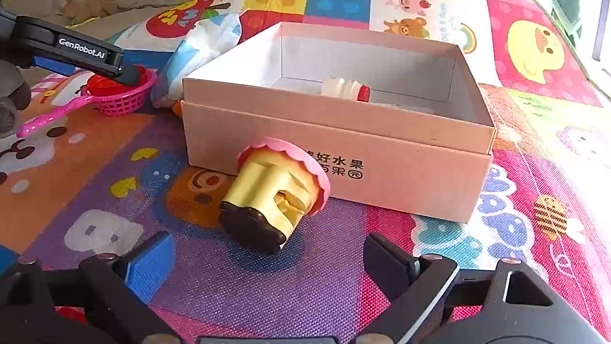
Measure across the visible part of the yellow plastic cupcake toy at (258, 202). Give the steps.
Physical size ≈ 5.8 cm
Endpoints: (228, 234), (308, 153)
Size in pixels = √((308 - 228)² + (234 - 153)²) = 114 px
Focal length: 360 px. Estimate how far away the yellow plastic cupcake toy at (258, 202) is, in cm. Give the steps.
Distance = focal length · physical size / size in pixels = 360 · 5.8 / 114 = 18.3 cm
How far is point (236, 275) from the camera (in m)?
0.179
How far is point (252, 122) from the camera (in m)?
0.222
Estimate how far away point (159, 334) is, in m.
0.058
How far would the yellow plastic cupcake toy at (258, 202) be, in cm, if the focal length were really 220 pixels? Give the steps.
Distance = focal length · physical size / size in pixels = 220 · 5.8 / 114 = 11.2 cm
